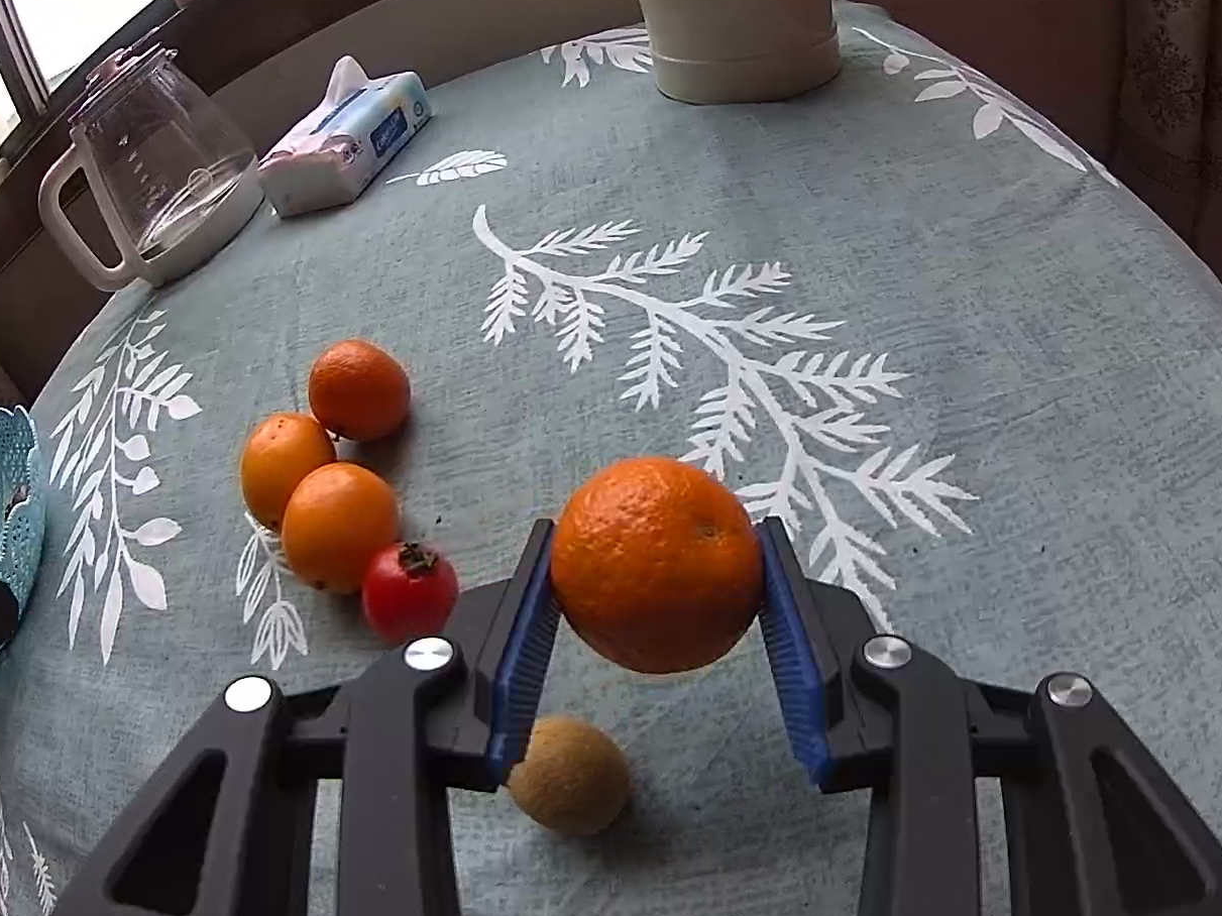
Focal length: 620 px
Carrying the orange at (654, 564) to the tomato at (409, 591) means a horizontal move to the left in the frame.
the depth move for the tomato at (409, 591) to reach the orange at (654, 564), relative to the camera, is closer
The small brown fruit at (570, 776) is the target; the vertical direction the orange at (654, 564) needs to travel in the image is down.
Sliding the tomato at (409, 591) over to the small brown fruit at (570, 776) would move it in the image in this vertical direction: down.
